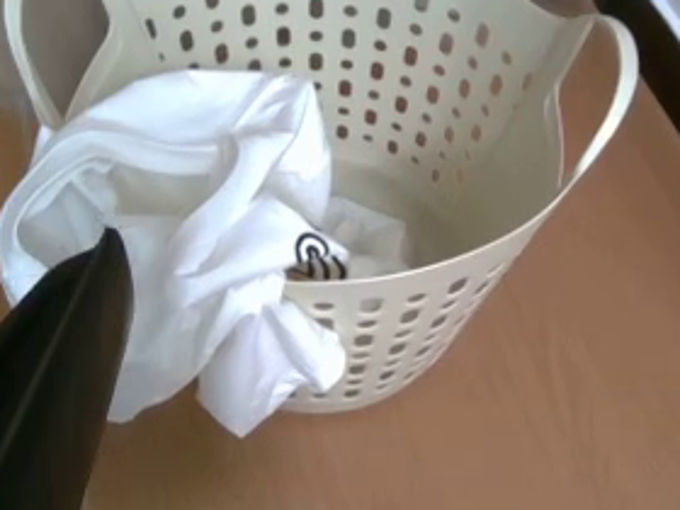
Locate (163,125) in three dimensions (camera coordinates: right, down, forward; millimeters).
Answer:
(-129, -95, 594)

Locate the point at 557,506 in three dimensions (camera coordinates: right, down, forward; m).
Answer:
(0.220, 0.253, 0.766)

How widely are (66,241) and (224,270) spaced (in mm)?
121

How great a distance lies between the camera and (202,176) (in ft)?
1.892

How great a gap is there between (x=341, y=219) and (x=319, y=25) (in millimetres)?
209

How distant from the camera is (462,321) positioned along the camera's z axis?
2.234 feet

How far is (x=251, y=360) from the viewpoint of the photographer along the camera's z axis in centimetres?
56.4

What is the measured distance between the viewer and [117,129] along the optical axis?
57.2 centimetres

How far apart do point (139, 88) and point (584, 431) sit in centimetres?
55.3

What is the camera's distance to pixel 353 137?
0.906 m

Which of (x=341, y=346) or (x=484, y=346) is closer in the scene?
(x=341, y=346)

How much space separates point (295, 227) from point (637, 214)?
598mm

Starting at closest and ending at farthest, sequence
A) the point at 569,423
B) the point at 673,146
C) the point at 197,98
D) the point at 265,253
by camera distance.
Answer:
the point at 265,253 < the point at 197,98 < the point at 569,423 < the point at 673,146

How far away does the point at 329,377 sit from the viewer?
1.936ft

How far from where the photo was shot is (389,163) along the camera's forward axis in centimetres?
91.2

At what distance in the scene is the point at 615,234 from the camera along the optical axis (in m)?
0.951

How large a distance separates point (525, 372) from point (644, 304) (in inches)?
6.89

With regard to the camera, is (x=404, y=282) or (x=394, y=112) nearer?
(x=404, y=282)

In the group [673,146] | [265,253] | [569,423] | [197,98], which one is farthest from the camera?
[673,146]

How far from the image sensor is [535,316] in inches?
34.76

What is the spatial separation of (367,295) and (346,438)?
0.306m

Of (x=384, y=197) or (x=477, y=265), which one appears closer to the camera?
(x=477, y=265)

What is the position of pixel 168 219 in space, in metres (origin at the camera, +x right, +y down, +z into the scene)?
(-0.116, -0.023, 0.545)
